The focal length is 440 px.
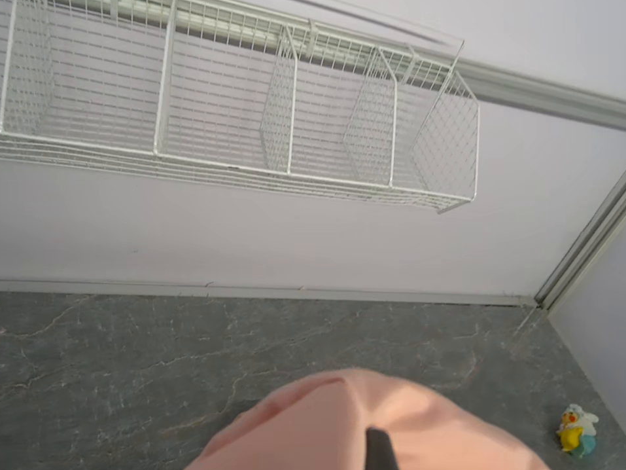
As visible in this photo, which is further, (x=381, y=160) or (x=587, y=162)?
(x=587, y=162)

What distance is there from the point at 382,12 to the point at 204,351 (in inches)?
18.19

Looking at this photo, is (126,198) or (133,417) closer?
(133,417)

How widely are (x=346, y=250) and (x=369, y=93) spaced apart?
0.263 m

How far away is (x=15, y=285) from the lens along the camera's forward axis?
62.1 cm

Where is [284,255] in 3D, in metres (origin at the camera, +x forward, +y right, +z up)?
(0.717, -0.041, -0.029)

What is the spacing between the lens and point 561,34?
54.9 centimetres

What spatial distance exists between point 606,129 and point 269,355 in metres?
0.619

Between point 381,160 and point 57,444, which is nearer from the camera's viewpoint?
point 57,444

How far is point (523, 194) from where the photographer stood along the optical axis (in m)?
0.729

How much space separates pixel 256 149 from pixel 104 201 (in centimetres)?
20.9

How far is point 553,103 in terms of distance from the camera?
585mm

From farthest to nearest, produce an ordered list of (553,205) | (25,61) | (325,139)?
(553,205), (325,139), (25,61)

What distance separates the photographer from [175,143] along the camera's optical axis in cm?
56.7

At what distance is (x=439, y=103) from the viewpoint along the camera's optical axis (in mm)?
573

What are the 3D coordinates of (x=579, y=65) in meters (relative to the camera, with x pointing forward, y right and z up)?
(0.582, 0.374, 0.222)

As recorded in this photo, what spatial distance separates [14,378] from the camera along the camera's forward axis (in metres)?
0.537

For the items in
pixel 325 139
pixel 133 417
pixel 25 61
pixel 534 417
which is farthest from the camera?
pixel 534 417

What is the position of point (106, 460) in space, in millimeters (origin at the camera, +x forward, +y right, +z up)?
(497, -216, -221)

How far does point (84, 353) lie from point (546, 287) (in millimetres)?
834

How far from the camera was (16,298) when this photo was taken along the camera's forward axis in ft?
1.995

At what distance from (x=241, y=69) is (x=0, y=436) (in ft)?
1.456

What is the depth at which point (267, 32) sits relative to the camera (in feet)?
1.542
